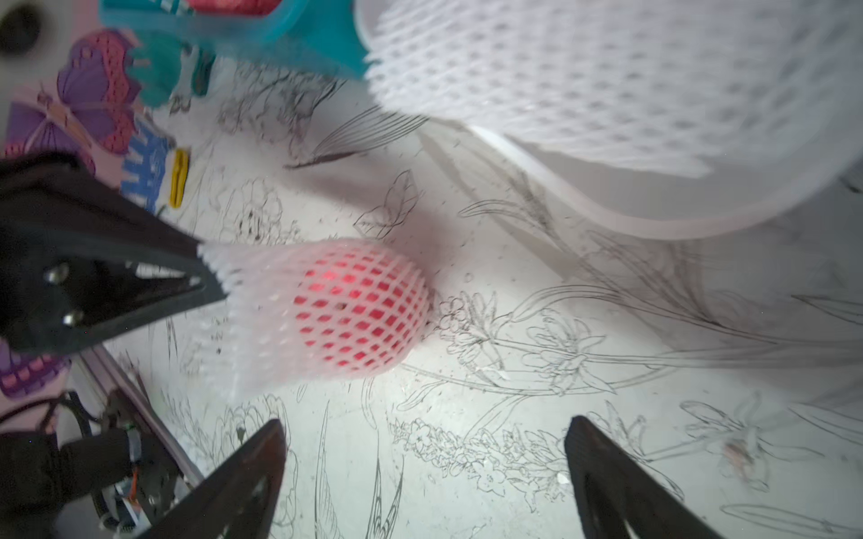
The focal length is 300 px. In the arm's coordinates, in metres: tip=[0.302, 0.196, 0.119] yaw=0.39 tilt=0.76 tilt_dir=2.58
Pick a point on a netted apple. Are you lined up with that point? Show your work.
Netted apple: at (360, 303)
Going straight down, the gripper lands at: (510, 374)
Error right in the image ≈ -0.063 m
Error up in the image ≈ 0.040 m
Image right, in the arm's axes = (cos(yaw), sin(yaw)) = (cos(0.39), sin(0.39)) = (0.925, 0.380)
Image up, in the arm's axes = (-sin(yaw), cos(yaw)) = (-0.380, 0.925)
Move = error right · image right + error up · image up = -0.063 · (0.925, 0.380) + 0.040 · (-0.380, 0.925) = (-0.073, 0.013) m
Target = tip + move = (0.302, 0.196) + (-0.073, 0.013) = (0.229, 0.209) m
Length of the move = √((-0.073)² + 0.013²) = 0.074 m
Lined up (within 0.02 m)? 0.074 ≥ 0.02, so no
